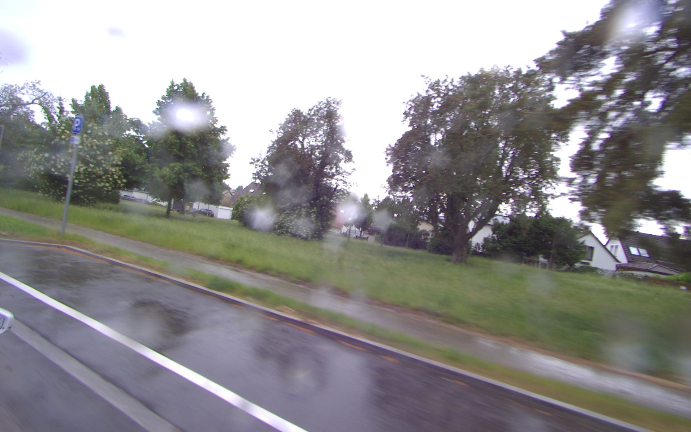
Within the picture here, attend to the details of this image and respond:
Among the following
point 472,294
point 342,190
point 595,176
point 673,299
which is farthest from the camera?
point 342,190

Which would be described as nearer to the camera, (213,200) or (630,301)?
(630,301)

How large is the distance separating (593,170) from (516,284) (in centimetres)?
675

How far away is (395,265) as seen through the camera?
1551 centimetres

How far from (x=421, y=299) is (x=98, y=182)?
20.1m

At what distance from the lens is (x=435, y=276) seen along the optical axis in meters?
13.9

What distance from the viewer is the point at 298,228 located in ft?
84.0

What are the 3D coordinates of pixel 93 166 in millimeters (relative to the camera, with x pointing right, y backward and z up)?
(-14276, -20007, 3223)

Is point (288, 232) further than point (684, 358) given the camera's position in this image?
Yes

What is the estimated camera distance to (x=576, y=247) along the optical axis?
109 ft

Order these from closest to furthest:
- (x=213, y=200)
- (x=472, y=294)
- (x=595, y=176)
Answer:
(x=595, y=176) < (x=472, y=294) < (x=213, y=200)

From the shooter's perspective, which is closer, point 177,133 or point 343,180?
point 177,133

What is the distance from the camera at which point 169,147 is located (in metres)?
23.3

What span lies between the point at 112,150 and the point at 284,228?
11.5 meters

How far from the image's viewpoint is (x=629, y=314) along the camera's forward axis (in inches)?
473

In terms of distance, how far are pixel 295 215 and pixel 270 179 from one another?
10.0 ft

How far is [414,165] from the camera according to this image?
2025 centimetres

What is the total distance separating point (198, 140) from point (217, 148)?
1.29m

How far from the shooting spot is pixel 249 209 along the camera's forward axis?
30.9m

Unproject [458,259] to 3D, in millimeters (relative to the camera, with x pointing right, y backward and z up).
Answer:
(6716, -21366, -1948)

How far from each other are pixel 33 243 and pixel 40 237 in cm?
81

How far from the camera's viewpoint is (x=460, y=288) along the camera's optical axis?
11996mm

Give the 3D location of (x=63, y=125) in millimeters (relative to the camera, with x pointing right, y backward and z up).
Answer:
(-16032, -20043, 5450)
